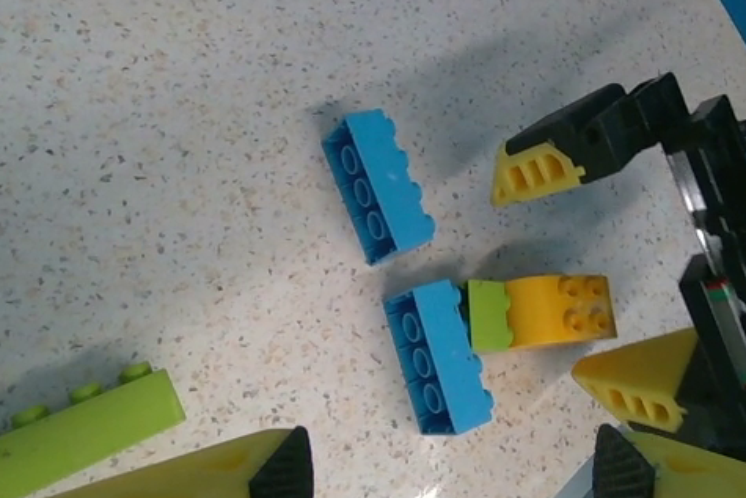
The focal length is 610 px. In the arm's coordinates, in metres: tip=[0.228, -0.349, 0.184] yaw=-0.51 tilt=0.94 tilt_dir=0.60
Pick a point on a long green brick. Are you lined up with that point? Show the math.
Long green brick: pixel (57, 434)
Going straight down, the gripper lands at: (223, 454)
Gap right in the picture ≈ -0.055 m
Gap up in the picture ≈ 0.005 m
Picture right, in the arm's axes = (cos(yaw), sin(yaw)) = (cos(-0.51), sin(-0.51)) = (0.873, -0.488)
Picture up, in the arm's axes = (-sin(yaw), cos(yaw)) = (0.488, 0.873)
Move = gap right × picture right + gap up × picture up = -0.055 × (0.873, -0.488) + 0.005 × (0.488, 0.873) = (-0.046, 0.031) m
Goal = tip + move = (0.228, -0.349) + (-0.046, 0.031) = (0.182, -0.318) m
Distance to move = √((-0.046)² + 0.031²) = 0.055 m
Lined up (within 0.02 m)? 0.055 ≥ 0.02, so no
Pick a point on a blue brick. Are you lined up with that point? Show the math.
Blue brick: pixel (438, 357)
Going straight down, the gripper lands at: (223, 454)
Gap right in the picture ≈ 0.077 m
Gap up in the picture ≈ 0.039 m
Picture right, in the arm's axes = (cos(yaw), sin(yaw)) = (cos(-0.51), sin(-0.51)) = (0.873, -0.488)
Picture up, in the arm's axes = (-sin(yaw), cos(yaw)) = (0.488, 0.873)
Move = gap right × picture right + gap up × picture up = 0.077 × (0.873, -0.488) + 0.039 × (0.488, 0.873) = (0.086, -0.004) m
Goal = tip + move = (0.228, -0.349) + (0.086, -0.004) = (0.314, -0.353) m
Distance to move = √(0.086² + (-0.004)²) = 0.086 m
Lined up (within 0.02 m)? 0.086 ≥ 0.02, so no
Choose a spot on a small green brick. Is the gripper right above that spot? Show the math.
Small green brick: pixel (489, 314)
Going straight down, the gripper lands at: (223, 454)
Gap right in the picture ≈ 0.102 m
Gap up in the picture ≈ 0.060 m
Picture right, in the arm's axes = (cos(yaw), sin(yaw)) = (cos(-0.51), sin(-0.51)) = (0.873, -0.488)
Picture up, in the arm's axes = (-sin(yaw), cos(yaw)) = (0.488, 0.873)
Move = gap right × picture right + gap up × picture up = 0.102 × (0.873, -0.488) + 0.060 × (0.488, 0.873) = (0.118, 0.003) m
Goal = tip + move = (0.228, -0.349) + (0.118, 0.003) = (0.346, -0.346) m
Distance to move = √(0.118² + 0.003²) = 0.118 m
Lined up (within 0.02 m)? 0.118 ≥ 0.02, so no
